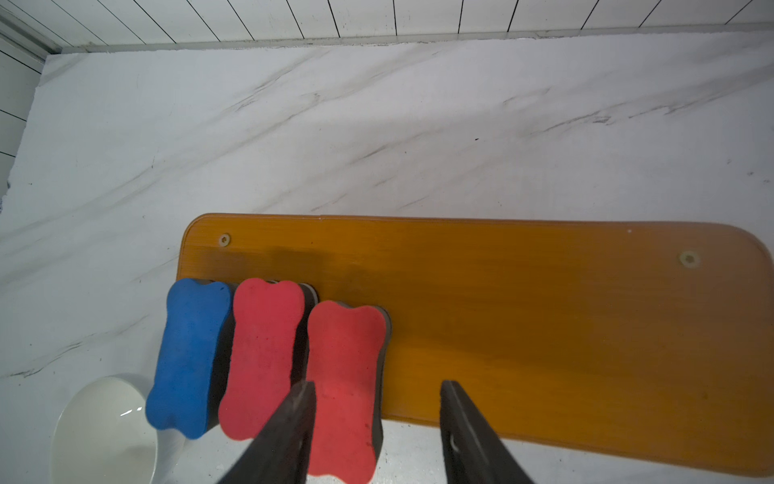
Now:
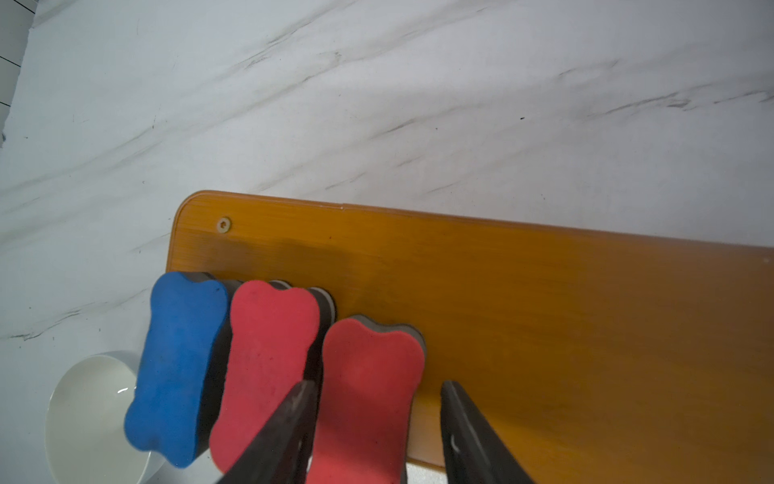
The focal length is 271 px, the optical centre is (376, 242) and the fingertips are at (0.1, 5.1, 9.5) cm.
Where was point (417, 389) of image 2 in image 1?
[384, 351]
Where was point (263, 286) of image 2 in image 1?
[259, 282]
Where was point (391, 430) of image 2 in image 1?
[363, 383]
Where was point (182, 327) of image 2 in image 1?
[194, 322]
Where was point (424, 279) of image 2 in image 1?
[387, 269]
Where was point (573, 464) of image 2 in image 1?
[509, 402]
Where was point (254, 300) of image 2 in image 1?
[252, 294]
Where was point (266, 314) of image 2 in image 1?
[261, 304]
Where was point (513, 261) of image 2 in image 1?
[454, 248]
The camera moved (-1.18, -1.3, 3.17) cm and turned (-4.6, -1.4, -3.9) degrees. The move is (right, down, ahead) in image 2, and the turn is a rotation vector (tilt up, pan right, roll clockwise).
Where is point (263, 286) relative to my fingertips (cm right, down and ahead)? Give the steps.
In image 1: (259, 282)
Lens distortion: small
With the camera's turn undone = (259, 282) rotated by (4.6, 1.4, 3.9) degrees = (266, 252)
Disparity in y = 252 - 286 = -34 px
Pixels from centre = 252 - 242 = 10 px
Depth = (focal length · move down - pixels from centre · move ahead) / disparity = (271 · (-1.3) - 10 · 3.17) / (-34) = (-352.3 - 31.7) / (-34) = -384 / (-34) = 11.3 cm
Right of the camera = (x - centre x) · depth / focal length = (263 - 376) · 11.3 / 271 = -4.7 cm
Down from the camera = (y - centre y) · depth / focal length = (286 - 242) · 11.3 / 271 = 1.8 cm
Offset = (right, down, depth) - fingertips = (-4.7, 1.8, 11.3) - (0.1, 5.1, 9.5) = (-4.8, -3.3, 1.8) cm
If I closed now, would that point be between the fingertips? no
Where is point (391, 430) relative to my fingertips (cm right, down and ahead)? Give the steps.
In image 1: (363, 383)
Lens distortion: small
With the camera's turn undone = (363, 383) rotated by (4.6, 1.4, 3.9) degrees = (362, 355)
Disparity in y = 355 - 430 = -75 px
Pixels from centre = 355 - 242 = 113 px
Depth = (focal length · move down - pixels from centre · move ahead) / disparity = (271 · (-1.3) - 113 · 3.17) / (-75) = (-352.3 - 358.21) / (-75) = -710.51 / (-75) = 9.5 cm
Right of the camera ≈ 0.5 cm
Down from the camera ≈ 6.2 cm
Offset = (right, down, depth) - fingertips = (0.5, 6.2, 9.5) - (0.1, 5.1, 9.5) = (0.4, 1.1, 0.0) cm
If I closed now, would that point be between the fingertips? yes
